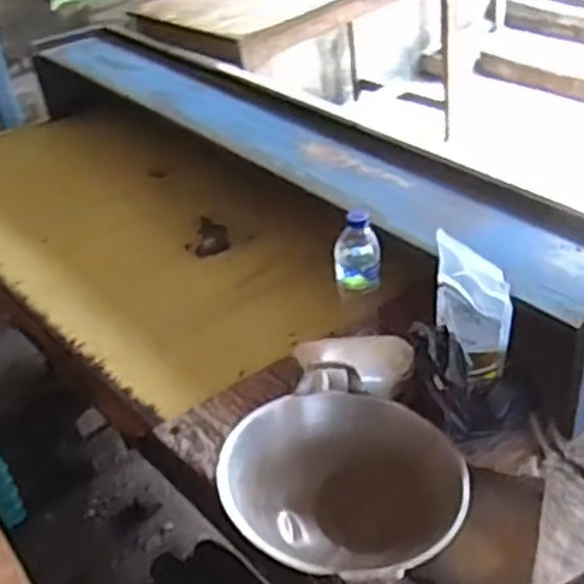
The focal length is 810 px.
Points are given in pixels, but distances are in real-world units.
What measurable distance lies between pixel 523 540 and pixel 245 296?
0.682m

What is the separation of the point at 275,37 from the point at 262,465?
6.639 feet

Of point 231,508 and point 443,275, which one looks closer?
point 231,508

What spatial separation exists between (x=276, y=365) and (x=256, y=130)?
0.560 meters

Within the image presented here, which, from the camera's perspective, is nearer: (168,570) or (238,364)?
(238,364)

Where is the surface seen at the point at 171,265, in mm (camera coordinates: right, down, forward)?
(-229, -50, 1581)

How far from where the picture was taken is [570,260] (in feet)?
3.643

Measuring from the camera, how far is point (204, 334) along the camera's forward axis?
53.67 inches

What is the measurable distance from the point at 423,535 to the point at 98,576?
120.5 cm

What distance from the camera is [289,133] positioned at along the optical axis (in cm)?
156.5

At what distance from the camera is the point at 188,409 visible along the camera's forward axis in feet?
3.942

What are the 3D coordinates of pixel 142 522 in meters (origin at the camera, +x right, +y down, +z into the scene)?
(-0.369, 0.571, 2.007)

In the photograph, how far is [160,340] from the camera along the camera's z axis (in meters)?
1.366

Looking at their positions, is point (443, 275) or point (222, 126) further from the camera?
point (222, 126)

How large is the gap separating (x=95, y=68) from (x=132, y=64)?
0.152 meters

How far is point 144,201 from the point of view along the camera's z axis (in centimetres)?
179.4

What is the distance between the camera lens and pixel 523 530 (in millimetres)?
933

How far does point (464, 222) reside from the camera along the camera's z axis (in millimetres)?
1264

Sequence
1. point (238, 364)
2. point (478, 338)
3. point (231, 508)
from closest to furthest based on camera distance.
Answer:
point (231, 508) < point (478, 338) < point (238, 364)

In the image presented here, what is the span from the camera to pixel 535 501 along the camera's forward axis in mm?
969

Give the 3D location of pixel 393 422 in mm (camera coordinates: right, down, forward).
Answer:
(129, 165, 1008)

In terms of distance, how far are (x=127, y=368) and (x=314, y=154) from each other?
51.0cm

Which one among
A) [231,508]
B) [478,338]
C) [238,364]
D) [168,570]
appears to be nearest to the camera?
[231,508]
